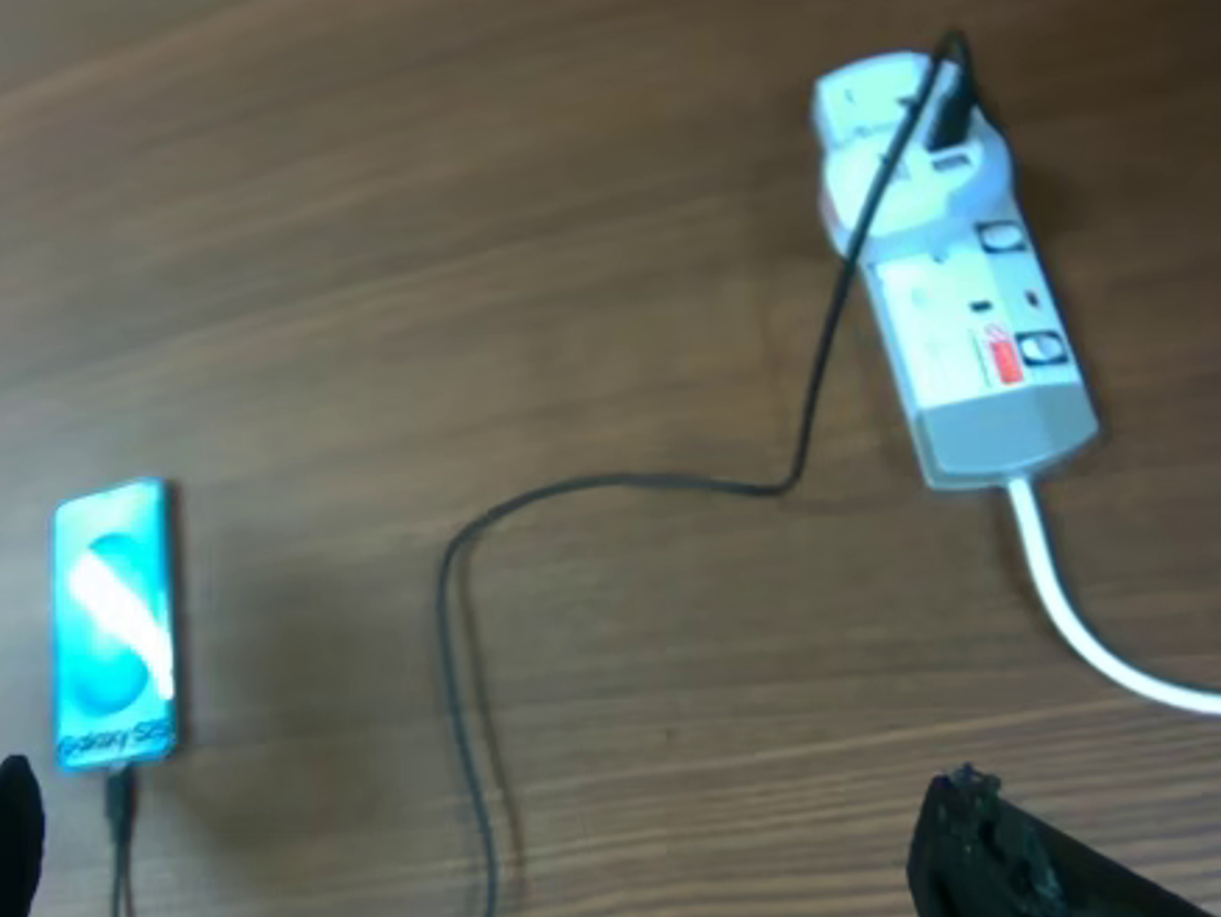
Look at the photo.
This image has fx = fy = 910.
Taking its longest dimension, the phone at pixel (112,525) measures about 14.3cm.
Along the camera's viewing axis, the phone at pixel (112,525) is 48.5cm out.
